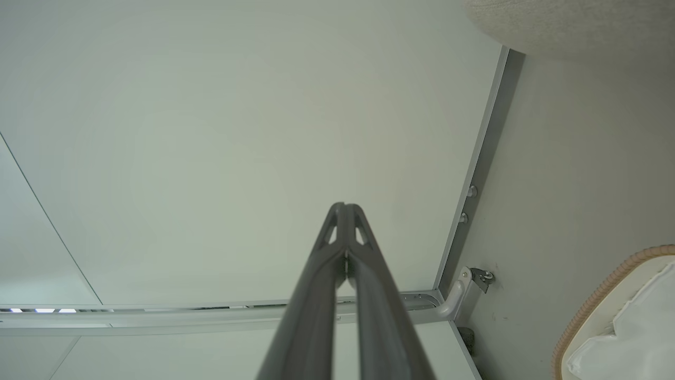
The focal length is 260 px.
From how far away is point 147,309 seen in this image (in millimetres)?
858

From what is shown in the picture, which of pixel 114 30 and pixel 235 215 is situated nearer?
pixel 114 30

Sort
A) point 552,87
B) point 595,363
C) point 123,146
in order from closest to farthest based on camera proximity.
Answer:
point 595,363 → point 552,87 → point 123,146

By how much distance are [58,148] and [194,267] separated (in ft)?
1.489

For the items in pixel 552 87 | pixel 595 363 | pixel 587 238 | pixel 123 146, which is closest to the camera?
pixel 595 363

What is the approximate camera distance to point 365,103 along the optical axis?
0.602 metres

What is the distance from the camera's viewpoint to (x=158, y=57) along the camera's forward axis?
0.521m

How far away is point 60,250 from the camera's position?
70.2 centimetres

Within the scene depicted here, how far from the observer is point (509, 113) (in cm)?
65.0

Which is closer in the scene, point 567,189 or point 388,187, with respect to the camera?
point 567,189

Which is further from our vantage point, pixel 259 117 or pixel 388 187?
pixel 388 187

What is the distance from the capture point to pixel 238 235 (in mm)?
745

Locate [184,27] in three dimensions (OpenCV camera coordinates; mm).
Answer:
(-304, -325, 503)

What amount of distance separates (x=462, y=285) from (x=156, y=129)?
2.929 ft

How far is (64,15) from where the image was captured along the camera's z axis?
0.464 m

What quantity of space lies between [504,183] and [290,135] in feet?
1.865

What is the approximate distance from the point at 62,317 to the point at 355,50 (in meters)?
1.142

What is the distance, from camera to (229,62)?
1.773 ft

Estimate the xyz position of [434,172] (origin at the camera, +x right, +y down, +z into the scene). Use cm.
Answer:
(26.5, -4.7, 70.2)

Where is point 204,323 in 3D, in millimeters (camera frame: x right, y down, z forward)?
(-404, 407, 779)

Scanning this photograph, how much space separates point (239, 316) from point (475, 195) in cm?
82.4

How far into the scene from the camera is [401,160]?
0.679 meters

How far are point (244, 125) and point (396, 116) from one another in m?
0.362
